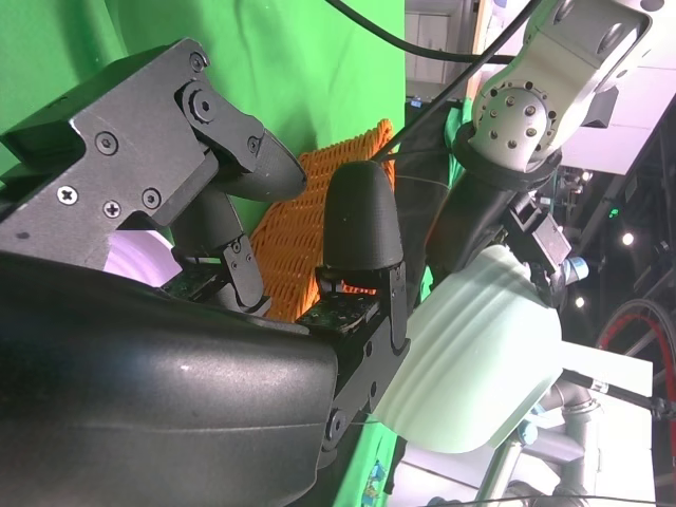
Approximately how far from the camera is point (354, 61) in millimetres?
513

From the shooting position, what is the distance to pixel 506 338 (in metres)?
0.275

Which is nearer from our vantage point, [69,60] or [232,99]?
[69,60]

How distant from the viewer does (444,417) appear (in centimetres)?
28.1

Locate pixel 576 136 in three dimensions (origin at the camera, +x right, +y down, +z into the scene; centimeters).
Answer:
(133.6, -66.3, 232.8)

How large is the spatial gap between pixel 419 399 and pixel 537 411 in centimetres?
149.3

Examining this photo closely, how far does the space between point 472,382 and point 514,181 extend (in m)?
0.134

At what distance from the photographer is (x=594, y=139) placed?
232.0 cm

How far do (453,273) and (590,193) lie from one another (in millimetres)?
5839

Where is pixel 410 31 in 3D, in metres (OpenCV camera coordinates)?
(0.304, -0.998, 1.836)

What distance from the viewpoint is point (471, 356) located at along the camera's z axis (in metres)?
0.273

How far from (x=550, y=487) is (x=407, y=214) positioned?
3.840ft

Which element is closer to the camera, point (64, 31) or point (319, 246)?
point (64, 31)

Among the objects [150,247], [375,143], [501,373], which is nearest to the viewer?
[150,247]

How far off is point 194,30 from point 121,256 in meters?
0.142

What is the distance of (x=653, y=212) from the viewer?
4.335 metres

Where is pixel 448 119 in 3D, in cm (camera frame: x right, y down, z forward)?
(31.5, -39.6, 122.0)

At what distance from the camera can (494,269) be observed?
293mm

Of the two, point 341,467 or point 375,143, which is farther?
point 341,467

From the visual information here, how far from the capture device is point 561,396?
151.4 cm

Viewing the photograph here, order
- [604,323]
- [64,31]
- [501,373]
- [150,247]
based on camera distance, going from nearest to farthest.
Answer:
[64,31] → [150,247] → [501,373] → [604,323]

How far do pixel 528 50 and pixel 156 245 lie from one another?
225 millimetres

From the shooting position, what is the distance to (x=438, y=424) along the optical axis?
0.283 meters
